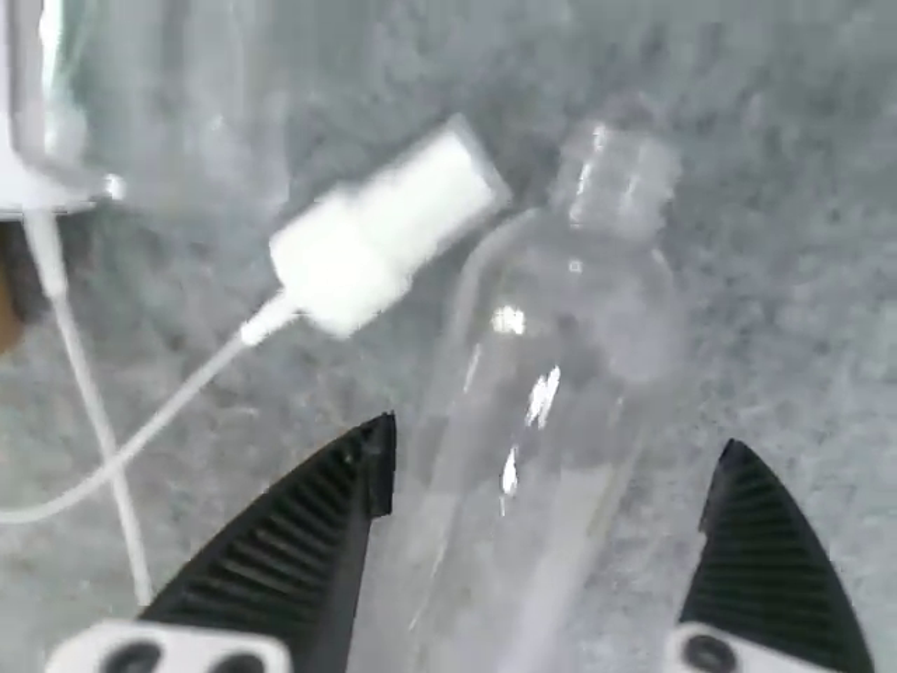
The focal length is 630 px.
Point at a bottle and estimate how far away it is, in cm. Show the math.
Pixel: (558, 361)
Endpoints: (438, 359), (656, 427)
Size in pixels = sqrt((656 - 438)^2 + (427 - 359)^2) = 228 px
Physical size ≈ 5.2 cm
Depth = focal length * physical size / size in pixels = 630 * 5.2 / 228 = 14.4 cm
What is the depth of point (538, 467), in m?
0.149
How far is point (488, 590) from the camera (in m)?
0.163
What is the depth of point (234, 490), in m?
0.152
